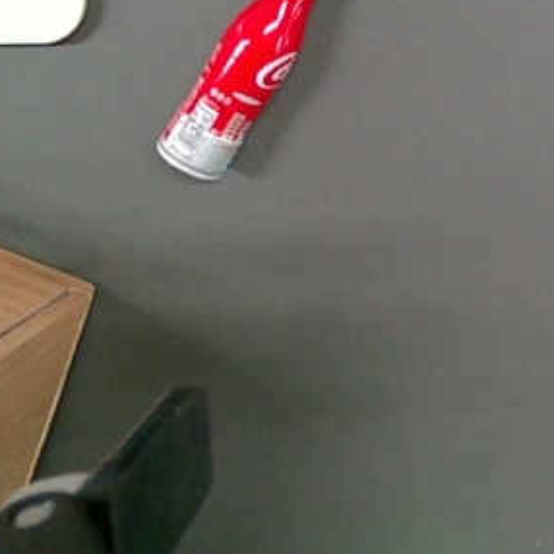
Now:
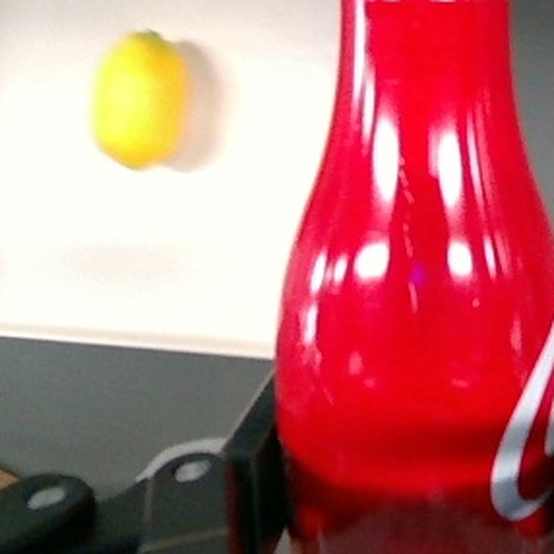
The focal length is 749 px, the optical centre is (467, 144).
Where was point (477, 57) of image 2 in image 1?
moved
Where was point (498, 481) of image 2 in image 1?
moved
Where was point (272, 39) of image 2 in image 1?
out of view
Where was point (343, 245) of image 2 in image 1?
moved
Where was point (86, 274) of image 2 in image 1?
out of view
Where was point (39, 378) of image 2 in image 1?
out of view
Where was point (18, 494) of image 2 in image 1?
on the gripper
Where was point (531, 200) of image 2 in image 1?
moved
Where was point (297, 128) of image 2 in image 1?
out of view
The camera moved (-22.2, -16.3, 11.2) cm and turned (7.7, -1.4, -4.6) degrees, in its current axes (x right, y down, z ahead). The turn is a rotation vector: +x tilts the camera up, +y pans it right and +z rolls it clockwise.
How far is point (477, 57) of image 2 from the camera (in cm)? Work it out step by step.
Match in image 1: it moved, so can't triangulate
Depth by eye ≈ 11.8 cm
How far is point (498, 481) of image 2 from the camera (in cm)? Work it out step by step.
Match in image 1: it moved, so can't triangulate
Depth by eye ≈ 11.8 cm
